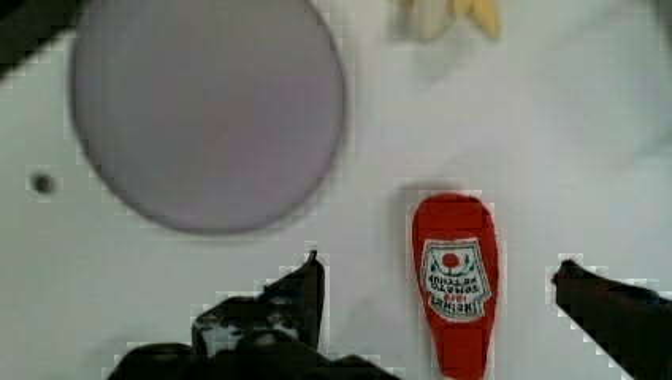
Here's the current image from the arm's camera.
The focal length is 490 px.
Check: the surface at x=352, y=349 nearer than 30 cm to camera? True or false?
false
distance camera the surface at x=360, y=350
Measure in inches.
17.2
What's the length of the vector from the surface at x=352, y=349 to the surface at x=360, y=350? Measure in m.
0.007
